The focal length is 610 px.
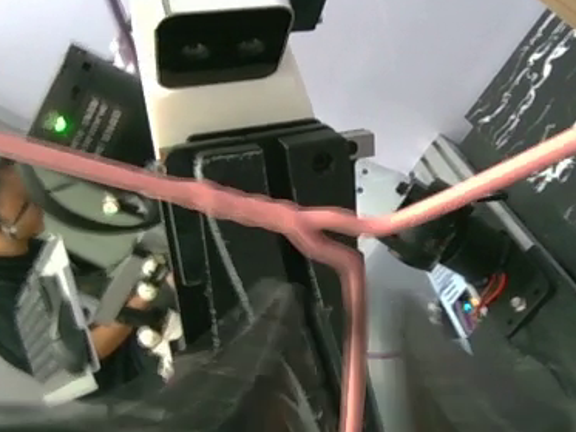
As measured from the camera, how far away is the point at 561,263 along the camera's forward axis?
0.571 m

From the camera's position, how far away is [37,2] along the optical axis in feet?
2.635

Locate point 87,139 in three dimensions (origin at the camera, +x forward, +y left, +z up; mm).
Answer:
(292, 93, 36)

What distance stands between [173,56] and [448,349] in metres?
0.131

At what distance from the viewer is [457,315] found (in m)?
0.668

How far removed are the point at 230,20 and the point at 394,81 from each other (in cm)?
72.4

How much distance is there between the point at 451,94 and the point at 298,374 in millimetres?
769

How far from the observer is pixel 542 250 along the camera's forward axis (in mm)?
596

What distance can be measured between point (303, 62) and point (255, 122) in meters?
0.664

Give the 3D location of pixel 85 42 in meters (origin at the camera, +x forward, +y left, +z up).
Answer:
(0.830, 0.268, 0.232)

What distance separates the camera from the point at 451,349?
0.307 feet

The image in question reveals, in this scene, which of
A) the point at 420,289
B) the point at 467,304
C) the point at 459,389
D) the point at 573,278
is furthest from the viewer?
the point at 420,289

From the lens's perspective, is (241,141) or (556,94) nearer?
(241,141)

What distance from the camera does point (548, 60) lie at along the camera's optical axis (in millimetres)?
741

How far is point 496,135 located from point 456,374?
74.1 cm

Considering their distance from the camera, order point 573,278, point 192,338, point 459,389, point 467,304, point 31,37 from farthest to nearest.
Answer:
1. point 31,37
2. point 467,304
3. point 573,278
4. point 192,338
5. point 459,389

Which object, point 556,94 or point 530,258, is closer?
point 530,258

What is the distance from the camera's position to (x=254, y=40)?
19.0 centimetres

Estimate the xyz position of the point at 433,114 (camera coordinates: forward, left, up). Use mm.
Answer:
(894, -219, 153)

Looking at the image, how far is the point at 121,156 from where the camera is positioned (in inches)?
11.51

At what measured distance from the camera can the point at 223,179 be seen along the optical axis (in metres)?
0.199

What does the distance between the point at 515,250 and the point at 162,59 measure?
51.7 cm

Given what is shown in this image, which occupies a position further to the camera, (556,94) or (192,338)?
(556,94)
